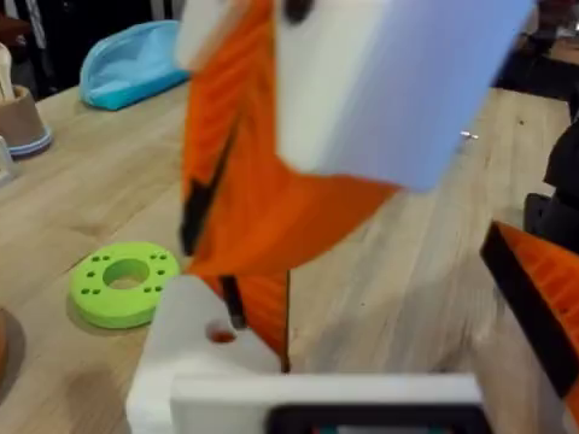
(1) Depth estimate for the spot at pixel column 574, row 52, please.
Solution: 148.9 centimetres.
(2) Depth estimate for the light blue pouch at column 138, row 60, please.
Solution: 67.9 centimetres.
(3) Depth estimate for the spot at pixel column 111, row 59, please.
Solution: 64.0 centimetres.
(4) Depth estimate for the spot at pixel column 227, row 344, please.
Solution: 11.9 centimetres.
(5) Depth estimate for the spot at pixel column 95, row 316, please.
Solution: 33.2 centimetres.
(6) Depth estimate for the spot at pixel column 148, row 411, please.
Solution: 10.1 centimetres.
